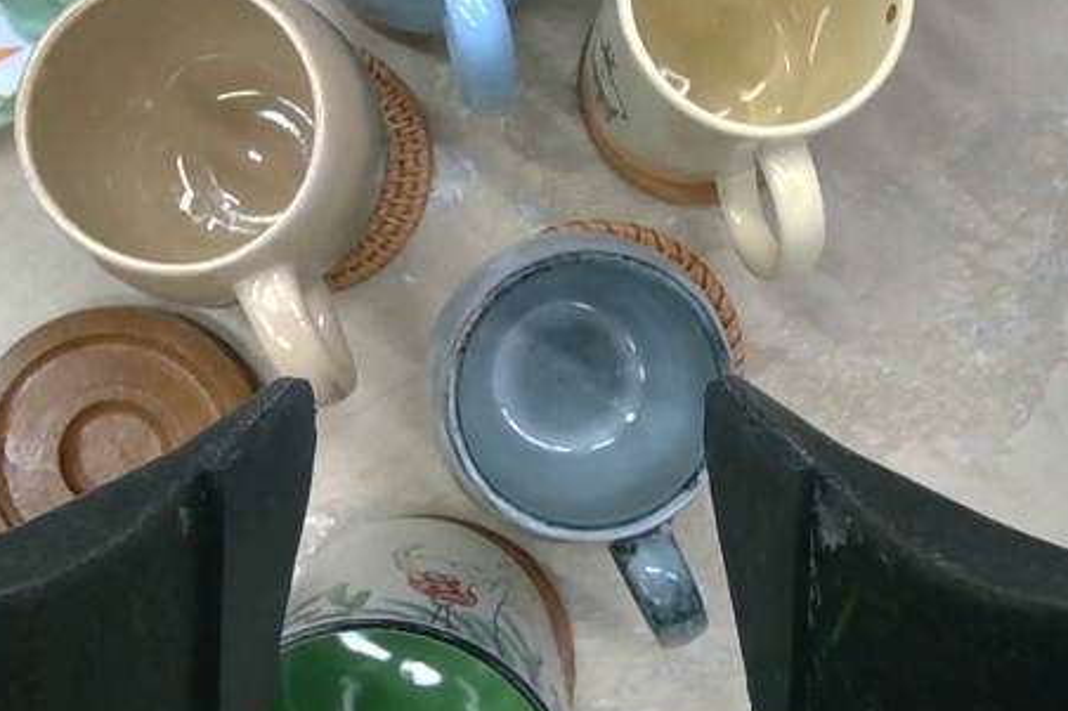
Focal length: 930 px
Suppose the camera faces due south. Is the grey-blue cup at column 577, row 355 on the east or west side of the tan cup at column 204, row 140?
West
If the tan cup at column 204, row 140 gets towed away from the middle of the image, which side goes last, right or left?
Right
